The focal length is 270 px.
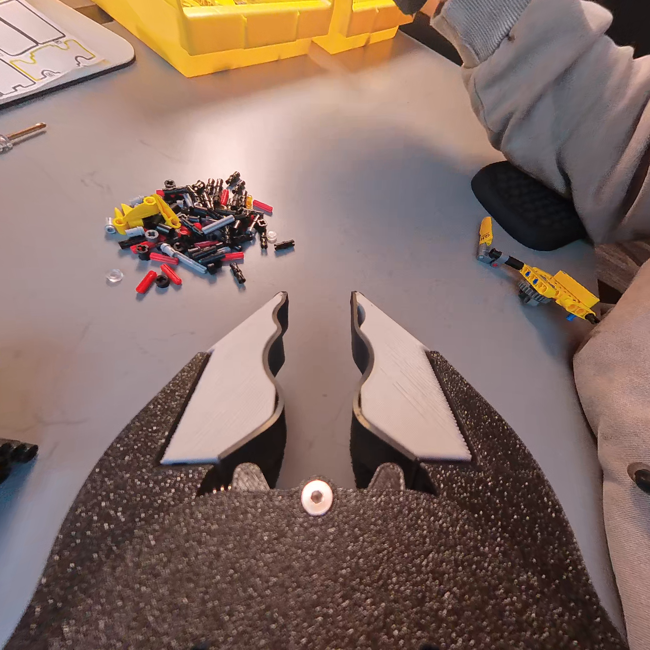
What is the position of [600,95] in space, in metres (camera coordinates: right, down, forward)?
(0.253, -0.211, 0.251)

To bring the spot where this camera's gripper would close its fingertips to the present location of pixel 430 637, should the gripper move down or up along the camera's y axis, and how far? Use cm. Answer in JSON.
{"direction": "down", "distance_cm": 5.7}

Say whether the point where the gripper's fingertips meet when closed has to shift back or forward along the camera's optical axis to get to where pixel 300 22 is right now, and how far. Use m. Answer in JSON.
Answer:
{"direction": "forward", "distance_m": 0.145}

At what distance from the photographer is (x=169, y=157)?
0.719ft

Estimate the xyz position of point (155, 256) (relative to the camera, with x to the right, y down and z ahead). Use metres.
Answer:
(-0.108, -0.044, 0.175)

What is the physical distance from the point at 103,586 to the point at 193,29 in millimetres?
351

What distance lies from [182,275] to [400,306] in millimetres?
159

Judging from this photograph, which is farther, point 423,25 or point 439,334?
point 423,25

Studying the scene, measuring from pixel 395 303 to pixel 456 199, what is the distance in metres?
0.177

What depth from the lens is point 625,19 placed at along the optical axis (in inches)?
29.08

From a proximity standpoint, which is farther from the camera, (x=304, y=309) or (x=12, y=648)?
(x=304, y=309)

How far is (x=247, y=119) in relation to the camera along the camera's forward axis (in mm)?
268

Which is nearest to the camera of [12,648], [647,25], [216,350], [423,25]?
[12,648]

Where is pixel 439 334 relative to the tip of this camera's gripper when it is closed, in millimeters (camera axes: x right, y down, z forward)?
(90, 22, 61)

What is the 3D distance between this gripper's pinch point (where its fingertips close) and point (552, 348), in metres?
0.222

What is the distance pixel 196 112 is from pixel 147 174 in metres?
0.095

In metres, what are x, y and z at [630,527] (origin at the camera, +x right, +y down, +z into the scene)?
(0.179, 0.119, 0.160)

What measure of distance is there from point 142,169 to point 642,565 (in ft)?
1.322

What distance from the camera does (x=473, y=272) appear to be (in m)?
0.257

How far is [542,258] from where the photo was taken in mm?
298

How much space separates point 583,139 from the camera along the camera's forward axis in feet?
0.888

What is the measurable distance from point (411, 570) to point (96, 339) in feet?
0.579

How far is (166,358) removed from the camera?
0.504 feet

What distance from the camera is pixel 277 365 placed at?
0.106 m

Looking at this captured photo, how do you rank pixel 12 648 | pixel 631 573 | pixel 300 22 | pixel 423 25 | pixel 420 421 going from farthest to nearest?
pixel 423 25, pixel 300 22, pixel 631 573, pixel 420 421, pixel 12 648

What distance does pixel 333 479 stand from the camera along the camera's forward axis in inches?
5.88
